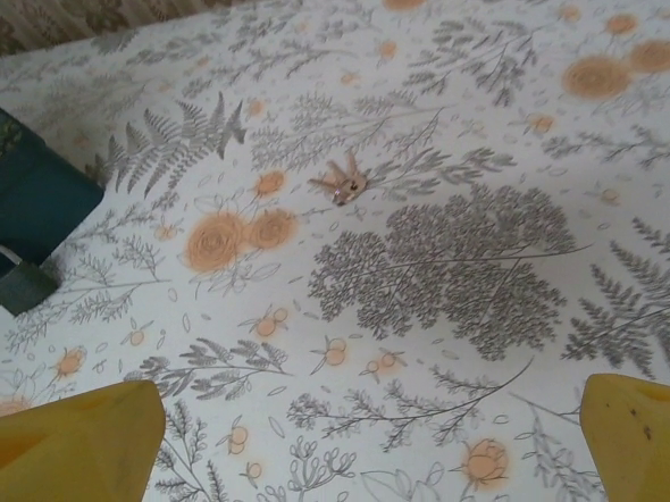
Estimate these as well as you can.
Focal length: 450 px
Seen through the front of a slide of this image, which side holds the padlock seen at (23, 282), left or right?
left

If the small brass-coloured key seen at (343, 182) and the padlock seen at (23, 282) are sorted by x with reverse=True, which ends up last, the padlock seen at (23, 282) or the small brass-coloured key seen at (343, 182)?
the padlock

